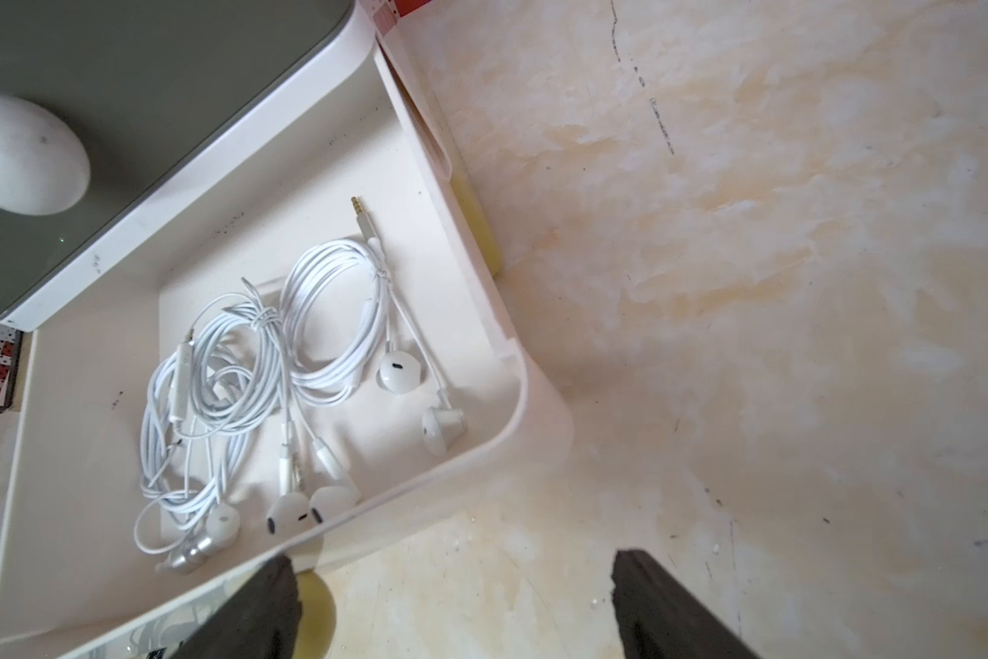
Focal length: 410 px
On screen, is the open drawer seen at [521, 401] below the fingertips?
no
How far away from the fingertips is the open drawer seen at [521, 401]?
around 4.6 centimeters
